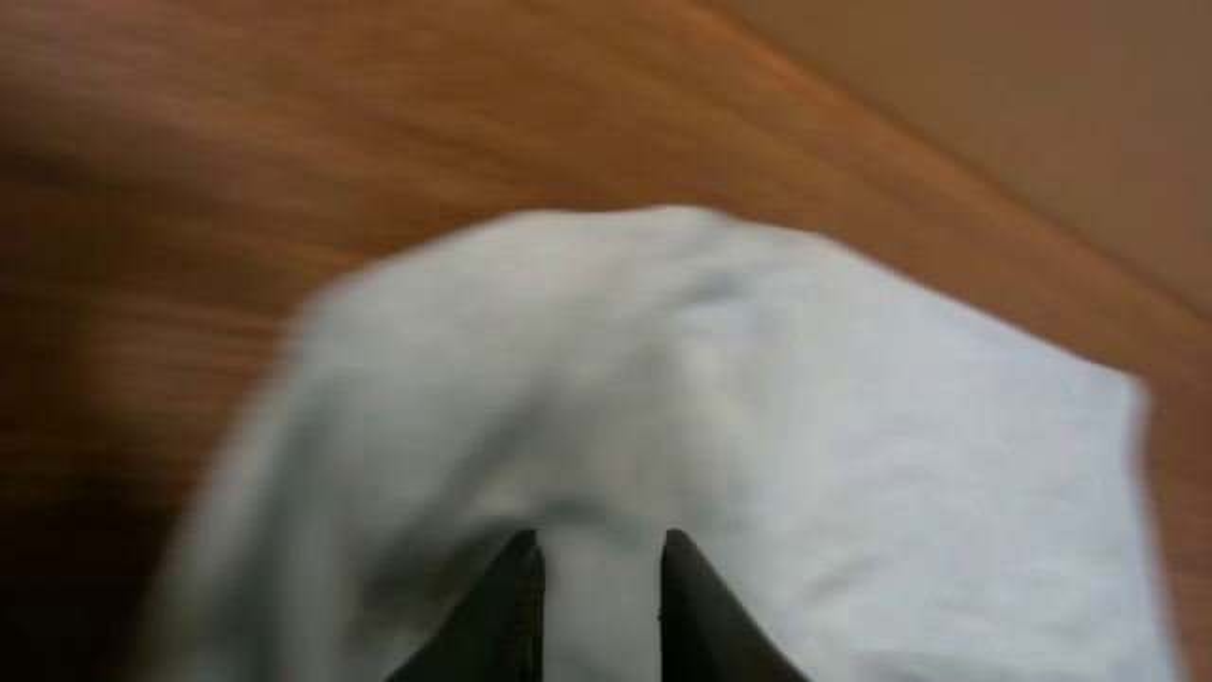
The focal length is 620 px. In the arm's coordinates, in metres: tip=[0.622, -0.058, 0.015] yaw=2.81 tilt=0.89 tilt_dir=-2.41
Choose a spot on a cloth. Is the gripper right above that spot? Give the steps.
Cloth: at (603, 377)
Where the gripper would land: (536, 552)
Gap right in the image ~ 0.014 m
Gap up in the image ~ 0.036 m
Image right, in the arm's axes = (cos(yaw), sin(yaw)) = (cos(2.81), sin(2.81)) = (-0.946, 0.326)
Image up, in the arm's axes = (-sin(yaw), cos(yaw)) = (-0.326, -0.946)
Move = gap right * image right + gap up * image up = 0.014 * (-0.946, 0.326) + 0.036 * (-0.326, -0.946) = (-0.025, -0.029) m
Goal = tip + move = (0.622, -0.058) + (-0.025, -0.029) = (0.597, -0.087) m
Distance to move = sqrt((-0.025)**2 + (-0.029)**2) = 0.038 m
Lined up (within 0.02 m)? 0.038 >= 0.02, so no
